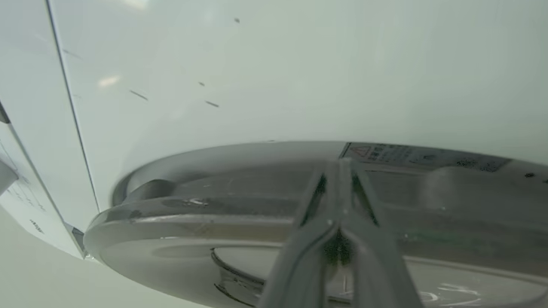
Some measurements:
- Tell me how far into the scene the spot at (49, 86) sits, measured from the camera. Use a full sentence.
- The spot at (49, 86) sits 17.4cm from the camera.
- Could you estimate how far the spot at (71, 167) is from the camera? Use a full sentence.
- Relative to the camera, the spot at (71, 167) sits at a depth of 24.2cm.
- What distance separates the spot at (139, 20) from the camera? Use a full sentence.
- From the viewpoint of this photo, the spot at (139, 20) is 12.8cm away.
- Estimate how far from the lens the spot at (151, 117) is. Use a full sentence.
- Along the camera's viewing axis, the spot at (151, 117) is 17.5cm out.
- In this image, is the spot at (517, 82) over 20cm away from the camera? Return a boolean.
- false
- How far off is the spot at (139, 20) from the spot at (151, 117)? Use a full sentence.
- The spot at (151, 117) and the spot at (139, 20) sit about 5.5cm from each other.
